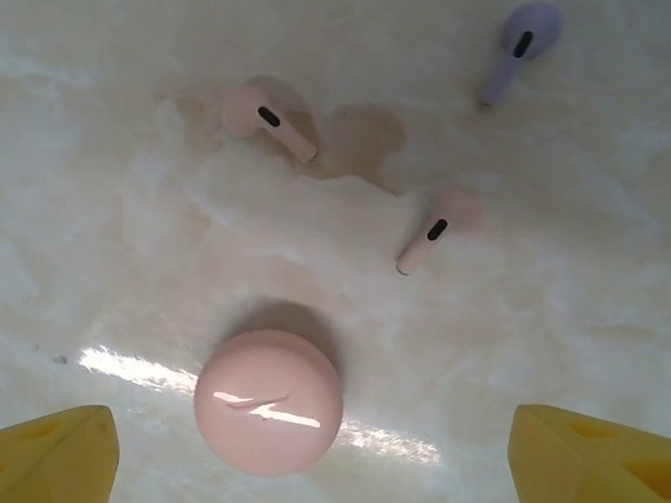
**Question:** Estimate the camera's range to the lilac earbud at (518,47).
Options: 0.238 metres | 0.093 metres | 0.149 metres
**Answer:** 0.149 metres

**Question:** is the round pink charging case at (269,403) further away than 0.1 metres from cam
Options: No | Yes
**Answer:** Yes

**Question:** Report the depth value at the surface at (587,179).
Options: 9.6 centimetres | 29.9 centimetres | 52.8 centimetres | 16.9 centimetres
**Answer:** 16.9 centimetres

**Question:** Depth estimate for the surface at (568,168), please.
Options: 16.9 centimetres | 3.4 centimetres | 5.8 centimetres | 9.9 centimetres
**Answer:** 16.9 centimetres

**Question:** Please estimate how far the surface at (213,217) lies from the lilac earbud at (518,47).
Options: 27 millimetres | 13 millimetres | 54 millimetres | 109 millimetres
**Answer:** 109 millimetres

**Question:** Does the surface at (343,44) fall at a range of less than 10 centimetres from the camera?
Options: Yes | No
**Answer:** No

